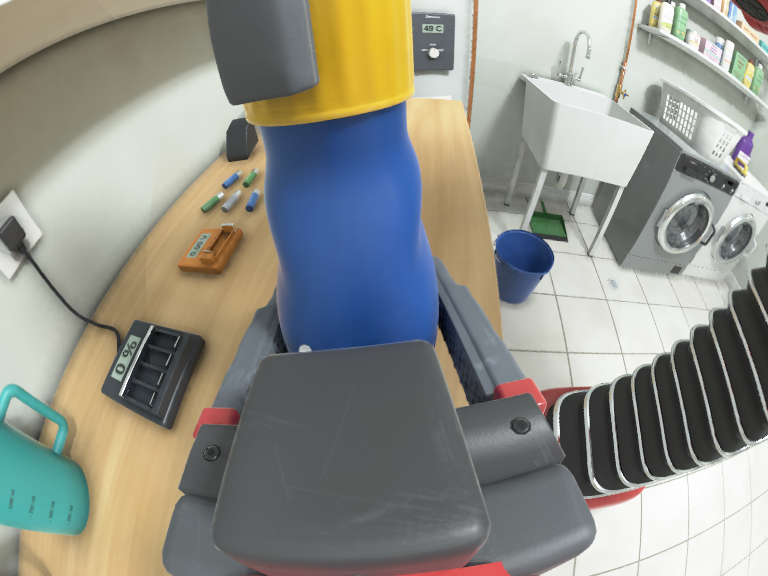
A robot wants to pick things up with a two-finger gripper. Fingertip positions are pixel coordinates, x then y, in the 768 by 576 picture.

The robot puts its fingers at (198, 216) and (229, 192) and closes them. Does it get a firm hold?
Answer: Yes

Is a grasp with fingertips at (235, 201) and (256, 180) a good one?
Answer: No

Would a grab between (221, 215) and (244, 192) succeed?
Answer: Yes

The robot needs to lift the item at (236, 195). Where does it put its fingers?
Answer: [[216, 219], [248, 188]]

